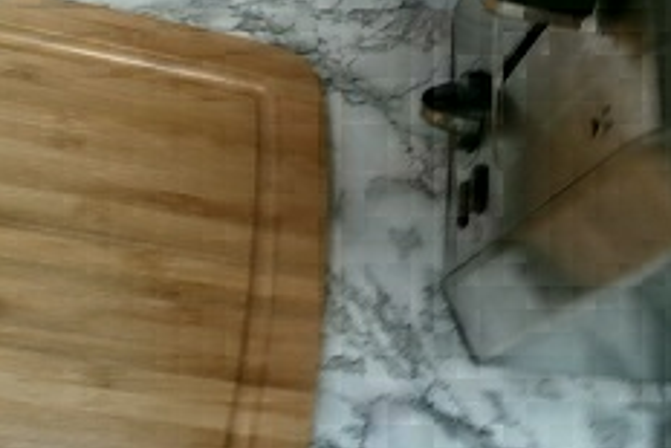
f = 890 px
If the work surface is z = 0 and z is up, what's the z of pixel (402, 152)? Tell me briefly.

Its height is 0 millimeters.

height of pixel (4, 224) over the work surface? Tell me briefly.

It's 20 millimeters up.

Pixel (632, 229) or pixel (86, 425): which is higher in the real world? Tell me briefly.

Pixel (632, 229) is higher.

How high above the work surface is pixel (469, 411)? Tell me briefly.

It's 0 millimeters up.

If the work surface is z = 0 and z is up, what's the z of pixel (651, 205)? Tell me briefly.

It's 150 millimeters up.

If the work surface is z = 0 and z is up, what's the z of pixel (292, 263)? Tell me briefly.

Its height is 18 millimeters.

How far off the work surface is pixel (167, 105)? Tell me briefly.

It's 19 millimeters up.

